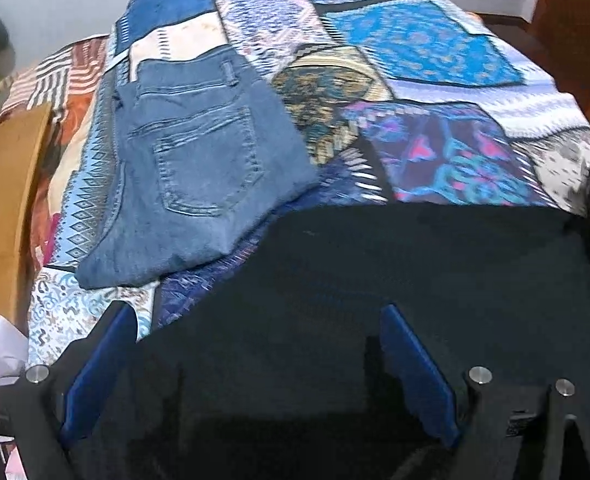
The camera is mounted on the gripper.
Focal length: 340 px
In this picture, how far from the camera is the patchwork bedspread seen at (x=422, y=42) (mm)? A rough figure will do. Tell me briefly.
About 421 mm from the camera.
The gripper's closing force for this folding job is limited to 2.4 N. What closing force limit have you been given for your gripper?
2.4 N
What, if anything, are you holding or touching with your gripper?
The gripper's fingers are at or just above the black fabric, but I can't tell whether they are touching it.
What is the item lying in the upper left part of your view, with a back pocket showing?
It is a folded piece of denim clothing, such as jeans or shorts.
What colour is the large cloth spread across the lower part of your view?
Black
